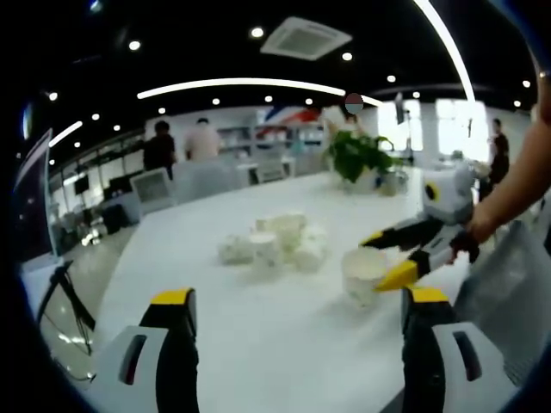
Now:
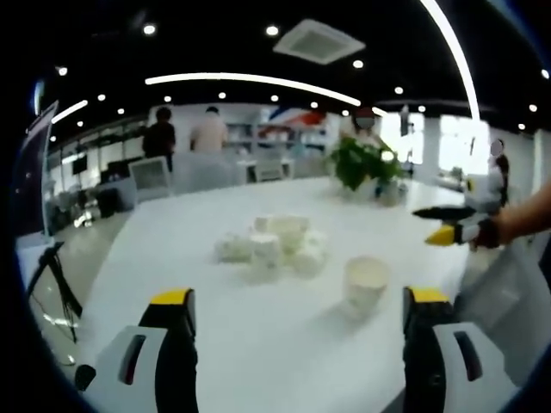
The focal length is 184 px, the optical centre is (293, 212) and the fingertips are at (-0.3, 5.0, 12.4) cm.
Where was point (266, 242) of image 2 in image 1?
[264, 242]
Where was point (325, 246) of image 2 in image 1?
[325, 241]
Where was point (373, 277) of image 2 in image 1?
[370, 269]
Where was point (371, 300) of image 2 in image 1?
[370, 291]
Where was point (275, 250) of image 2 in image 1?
[273, 249]
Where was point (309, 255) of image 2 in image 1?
[308, 251]
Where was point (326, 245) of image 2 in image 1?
[326, 240]
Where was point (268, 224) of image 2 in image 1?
[266, 225]
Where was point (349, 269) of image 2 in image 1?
[347, 262]
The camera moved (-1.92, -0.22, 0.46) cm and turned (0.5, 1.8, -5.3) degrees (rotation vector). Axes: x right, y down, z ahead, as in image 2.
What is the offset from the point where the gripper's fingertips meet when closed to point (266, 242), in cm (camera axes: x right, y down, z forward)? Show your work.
In image 1: (264, 242)
Lens distortion: small
Corrected for the turn = (264, 242) rotated by (-0.5, -1.8, 5.3) degrees = (255, 241)
Parallax in x = 255 - 266 = -11 px
Pixels from centre = 255 - 293 = -38 px
Depth = (focal length · move right - pixels from centre · move ahead) / parallax = (184 · (-1.92) - (-38) · 0.46) / (-11) = (-353.28 - (-17.48)) / (-11) = -335.8 / (-11) = 30.5 cm
Right of the camera ≈ -4.7 cm
Down from the camera ≈ 5.2 cm
Offset = (right, down, depth) - fingertips = (-4.7, 5.2, 30.5) - (-0.3, 5.0, 12.4) = (-4.4, 0.2, 18.1) cm
Between the fingers? no
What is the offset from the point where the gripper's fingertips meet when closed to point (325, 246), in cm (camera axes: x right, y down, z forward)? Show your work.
In image 1: (325, 241)
Lens distortion: small
Corrected for the turn = (325, 241) rotated by (-0.5, -1.8, 5.3) degrees = (316, 245)
Parallax in x = 316 - 325 = -9 px, too small to triangulate
Estimated depth ≈ 35.9 cm
Right of the camera ≈ 6.4 cm
Down from the camera ≈ 6.9 cm
Offset = (right, down, depth) - fingertips = (6.4, 6.9, 35.9) - (-0.3, 5.0, 12.4) = (6.7, 1.9, 23.5) cm
Between the fingers? no
